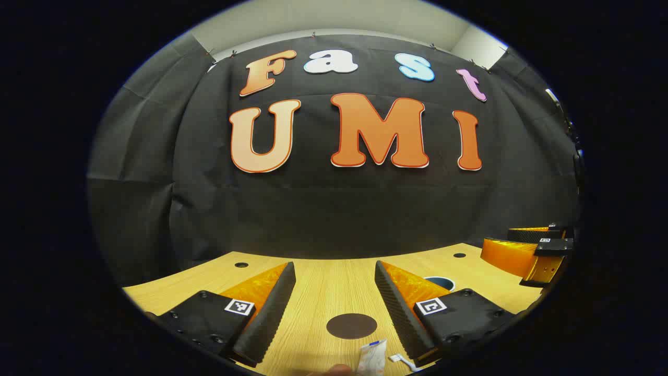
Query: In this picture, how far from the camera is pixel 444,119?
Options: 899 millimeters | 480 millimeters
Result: 480 millimeters
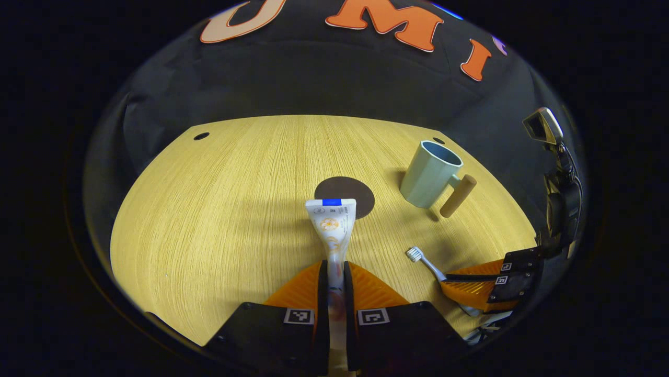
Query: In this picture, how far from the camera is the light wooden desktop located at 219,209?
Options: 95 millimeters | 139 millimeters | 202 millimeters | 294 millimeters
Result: 202 millimeters
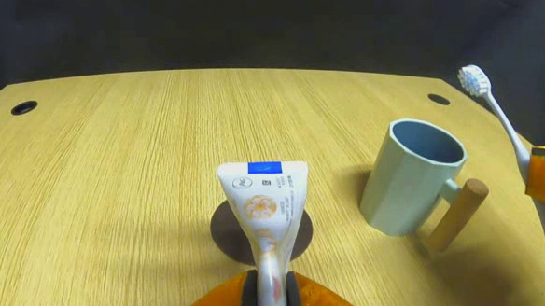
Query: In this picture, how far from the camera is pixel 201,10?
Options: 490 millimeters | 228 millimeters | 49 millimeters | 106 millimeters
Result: 490 millimeters
